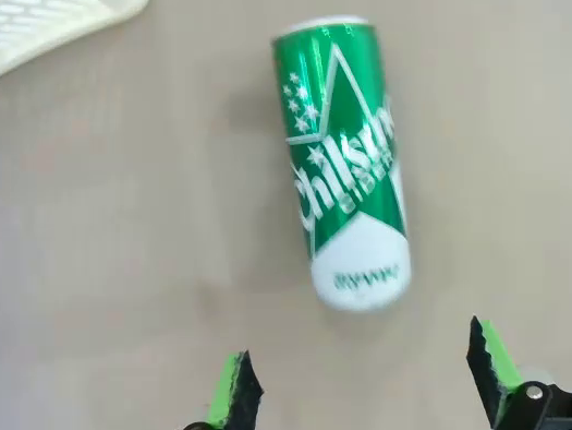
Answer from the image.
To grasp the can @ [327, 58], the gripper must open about 1.9 in.
